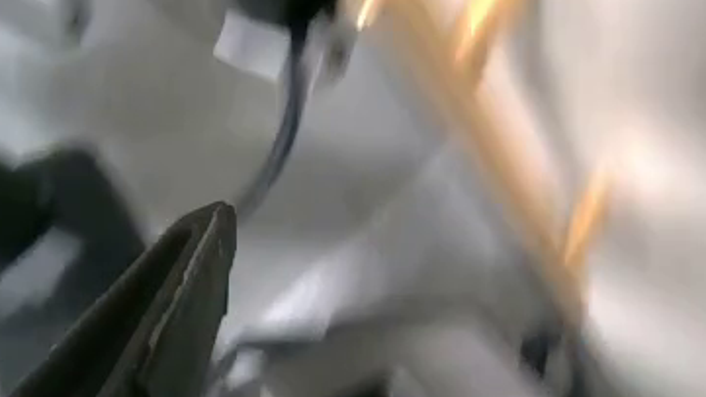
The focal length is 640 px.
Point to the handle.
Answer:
[489, 106]

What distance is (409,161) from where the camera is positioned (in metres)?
0.938

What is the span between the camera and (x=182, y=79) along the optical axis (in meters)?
0.725

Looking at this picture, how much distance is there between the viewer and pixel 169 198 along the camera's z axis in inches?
31.70

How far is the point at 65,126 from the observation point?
2.352ft

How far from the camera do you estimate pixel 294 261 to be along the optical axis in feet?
3.152

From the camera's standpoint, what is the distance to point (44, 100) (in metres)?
0.696
